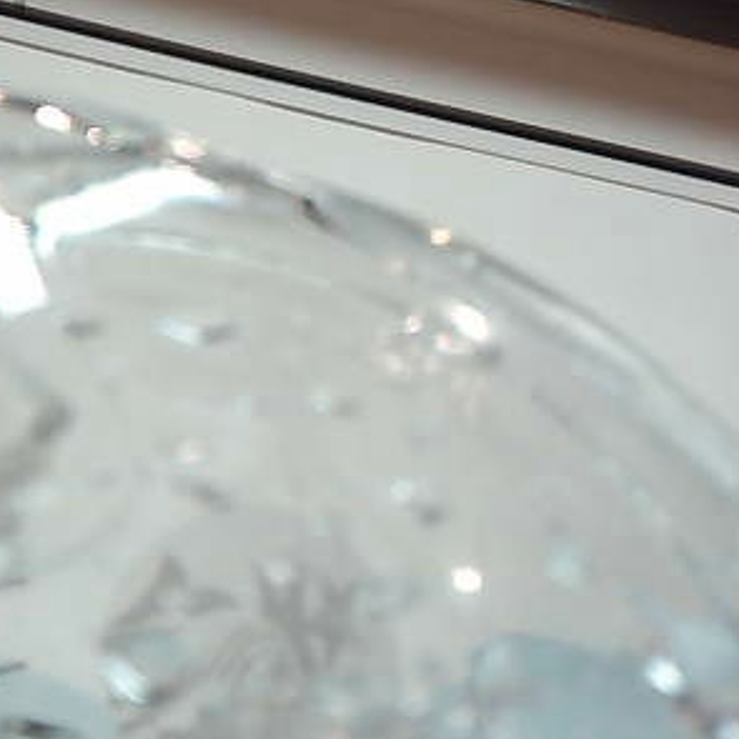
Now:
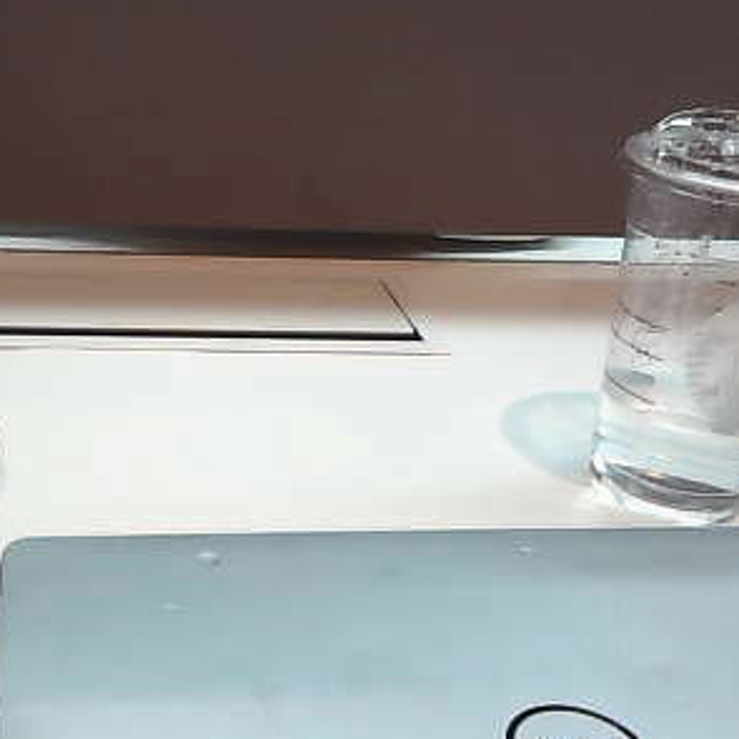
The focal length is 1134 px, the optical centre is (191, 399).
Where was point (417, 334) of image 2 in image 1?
out of view
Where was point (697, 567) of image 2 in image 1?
out of view
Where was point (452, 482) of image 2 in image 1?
out of view
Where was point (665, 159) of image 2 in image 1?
out of view
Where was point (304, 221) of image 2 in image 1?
out of view
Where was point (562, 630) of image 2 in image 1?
out of view
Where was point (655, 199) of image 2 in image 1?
out of view
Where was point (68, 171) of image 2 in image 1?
out of view
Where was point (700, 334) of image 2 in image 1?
out of view
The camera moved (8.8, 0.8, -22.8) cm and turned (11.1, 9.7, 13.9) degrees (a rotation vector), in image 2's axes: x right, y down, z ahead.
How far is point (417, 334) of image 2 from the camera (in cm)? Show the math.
Match in image 1: out of view, so can't triangulate
Depth ≈ 64.3 cm
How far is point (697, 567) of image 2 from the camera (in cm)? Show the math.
Match in image 1: out of view, so can't triangulate
Depth ≈ 40.5 cm
